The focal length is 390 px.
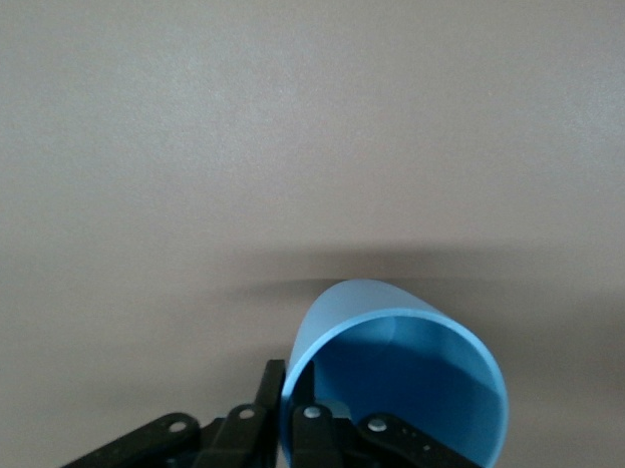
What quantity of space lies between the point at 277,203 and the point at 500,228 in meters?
0.130

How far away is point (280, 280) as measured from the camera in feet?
0.752

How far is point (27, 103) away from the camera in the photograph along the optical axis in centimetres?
21.2

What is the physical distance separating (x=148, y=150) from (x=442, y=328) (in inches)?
7.17

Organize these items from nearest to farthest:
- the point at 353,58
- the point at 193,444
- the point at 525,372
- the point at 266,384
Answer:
the point at 193,444 < the point at 266,384 < the point at 353,58 < the point at 525,372

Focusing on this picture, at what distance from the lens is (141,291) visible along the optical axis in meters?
0.229

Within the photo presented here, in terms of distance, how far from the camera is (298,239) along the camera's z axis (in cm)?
22.5

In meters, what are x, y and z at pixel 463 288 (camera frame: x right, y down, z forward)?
(0.090, 0.032, 0.231)

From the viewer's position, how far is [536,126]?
0.216 metres

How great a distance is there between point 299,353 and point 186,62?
16.7 centimetres

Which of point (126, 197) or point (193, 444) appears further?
point (126, 197)

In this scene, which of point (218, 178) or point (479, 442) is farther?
point (218, 178)

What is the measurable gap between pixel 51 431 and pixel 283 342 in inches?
6.27

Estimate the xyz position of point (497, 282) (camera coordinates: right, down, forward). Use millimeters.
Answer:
(110, 29, 231)

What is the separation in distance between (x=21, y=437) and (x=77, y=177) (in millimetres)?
170

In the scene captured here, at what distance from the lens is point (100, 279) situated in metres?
0.228

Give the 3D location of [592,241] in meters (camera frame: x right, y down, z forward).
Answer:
(0.165, 0.004, 0.227)

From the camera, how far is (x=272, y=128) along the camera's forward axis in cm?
21.6

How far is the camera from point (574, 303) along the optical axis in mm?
233

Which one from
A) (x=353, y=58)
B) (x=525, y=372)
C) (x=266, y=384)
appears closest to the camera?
(x=266, y=384)

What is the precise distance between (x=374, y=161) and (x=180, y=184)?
0.111m

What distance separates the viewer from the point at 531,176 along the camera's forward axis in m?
0.221

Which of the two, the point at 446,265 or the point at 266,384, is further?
the point at 446,265
